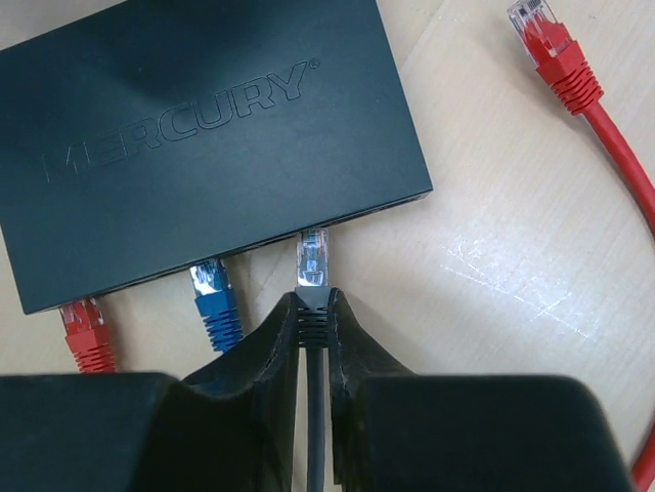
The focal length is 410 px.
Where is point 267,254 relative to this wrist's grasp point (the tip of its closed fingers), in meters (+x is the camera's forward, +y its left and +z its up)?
(0.018, 0.020, 0.017)

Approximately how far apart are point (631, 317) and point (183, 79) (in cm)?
18.9

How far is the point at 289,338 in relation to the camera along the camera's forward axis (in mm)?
101

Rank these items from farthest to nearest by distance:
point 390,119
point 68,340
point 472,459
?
1. point 68,340
2. point 390,119
3. point 472,459

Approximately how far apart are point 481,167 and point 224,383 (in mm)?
130

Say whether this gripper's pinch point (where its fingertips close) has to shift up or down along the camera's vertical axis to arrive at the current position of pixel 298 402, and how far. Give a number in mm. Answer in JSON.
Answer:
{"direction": "down", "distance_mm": 41}

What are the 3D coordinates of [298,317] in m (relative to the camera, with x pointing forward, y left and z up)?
(0.127, 0.010, -0.021)

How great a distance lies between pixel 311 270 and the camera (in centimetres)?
14.5

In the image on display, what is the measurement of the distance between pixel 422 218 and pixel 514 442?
0.134m

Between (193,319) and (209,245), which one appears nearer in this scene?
(209,245)

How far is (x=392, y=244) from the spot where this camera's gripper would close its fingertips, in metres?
0.039

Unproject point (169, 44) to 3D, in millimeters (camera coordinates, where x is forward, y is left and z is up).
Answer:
(145, 58, 74)

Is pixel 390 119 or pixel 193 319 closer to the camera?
pixel 390 119

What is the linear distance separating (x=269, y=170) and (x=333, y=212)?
2.7cm

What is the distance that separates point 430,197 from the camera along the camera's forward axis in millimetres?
160

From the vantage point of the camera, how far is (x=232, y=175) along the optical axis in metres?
0.144

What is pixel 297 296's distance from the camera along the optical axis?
139 millimetres

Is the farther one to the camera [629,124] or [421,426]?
[629,124]

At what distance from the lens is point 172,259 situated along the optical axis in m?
0.146

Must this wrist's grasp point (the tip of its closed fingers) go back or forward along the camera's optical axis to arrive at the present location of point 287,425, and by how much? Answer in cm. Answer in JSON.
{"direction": "back", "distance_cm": 5.1}

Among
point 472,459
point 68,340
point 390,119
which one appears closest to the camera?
point 472,459

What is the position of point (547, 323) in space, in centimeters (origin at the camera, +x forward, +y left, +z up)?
(15.6, -8.4, -2.9)

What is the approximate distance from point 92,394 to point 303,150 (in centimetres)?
11.8

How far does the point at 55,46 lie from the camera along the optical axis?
150mm

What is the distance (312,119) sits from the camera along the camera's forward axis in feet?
0.462

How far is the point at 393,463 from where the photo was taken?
30 millimetres

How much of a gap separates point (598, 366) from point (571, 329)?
0.056 ft
